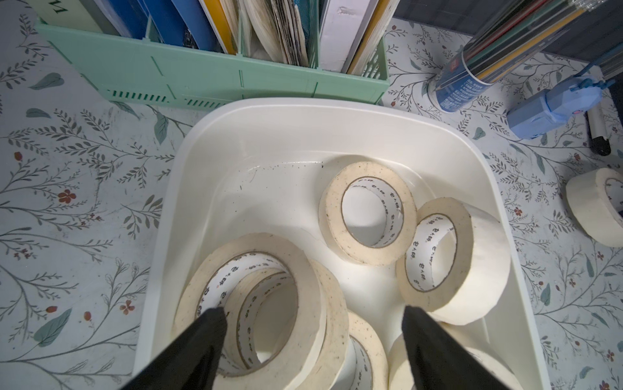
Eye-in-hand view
**Question:** What's the distance to the surface at 130,311 from the camera position? (in millimetres) Digits only.
**Answer:** 219

**Question:** What's the distance to the surface at 409,346 from the camera position? (in millimetres) Digits only.
**Answer:** 90

**Question:** What's the distance to the surface at 114,282 from the camera position? (in millimetres) Digits only.
**Answer:** 222

